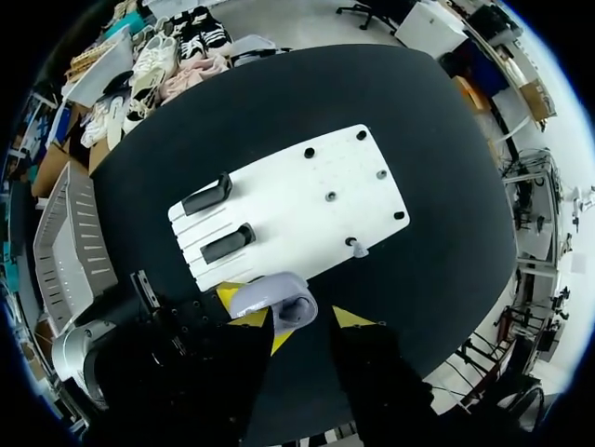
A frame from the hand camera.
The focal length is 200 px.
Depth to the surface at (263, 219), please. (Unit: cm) 23.0 cm.
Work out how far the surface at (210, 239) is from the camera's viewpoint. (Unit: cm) 22.4 cm.
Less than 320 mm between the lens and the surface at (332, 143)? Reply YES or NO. YES.
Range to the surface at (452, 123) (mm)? 271 mm.
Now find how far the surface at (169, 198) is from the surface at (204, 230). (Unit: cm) 7.7 cm.
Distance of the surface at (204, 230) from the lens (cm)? 22.3 cm.
